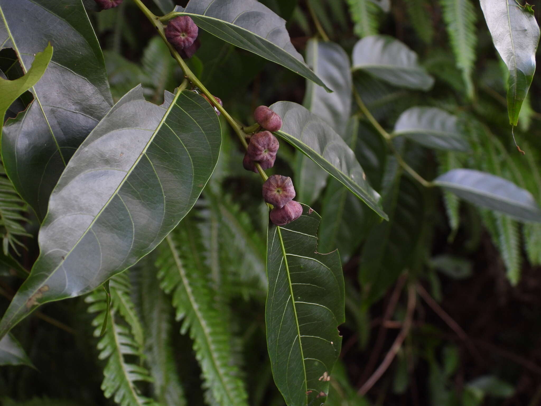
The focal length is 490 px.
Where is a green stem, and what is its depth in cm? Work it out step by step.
Position in the image: (389, 141)
Opposite edges: (353, 88), (424, 186)
Size in pixels = √((424 − 353)² + (186 − 88)²) = 121 px
Actual size ≈ 7.8 cm
Depth = focal length × actual size / size in pixels = 490 × 7.8 / 121 = 31.6 cm
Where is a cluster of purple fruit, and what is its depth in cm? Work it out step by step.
Position in the image: (266, 161)
Opposite edges: (257, 107), (285, 223)
Size in pixels = √((285 − 257)² + (223 − 107)²) = 119 px
Actual size ≈ 4.4 cm
Depth = focal length × actual size / size in pixels = 490 × 4.4 / 119 = 18.1 cm
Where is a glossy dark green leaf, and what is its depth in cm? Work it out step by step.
Position in the image: (323, 108)
Opposite edges: (307, 204), (333, 43)
Size in pixels = √((333 − 307)² + (204 − 43)²) = 163 px
Actual size ≈ 9.2 cm
Depth = focal length × actual size / size in pixels = 490 × 9.2 / 163 = 27.7 cm
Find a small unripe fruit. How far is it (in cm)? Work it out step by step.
Position in the image: (181, 32)
Opposite edges: (181, 15), (188, 57)
Size in pixels = √((188 − 181)² + (57 − 15)²) = 43 px
Actual size ≈ 1.6 cm
Depth = focal length × actual size / size in pixels = 490 × 1.6 / 43 = 18.2 cm
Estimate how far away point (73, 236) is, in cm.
15.1
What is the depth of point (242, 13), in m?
0.192
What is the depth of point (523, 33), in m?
0.182
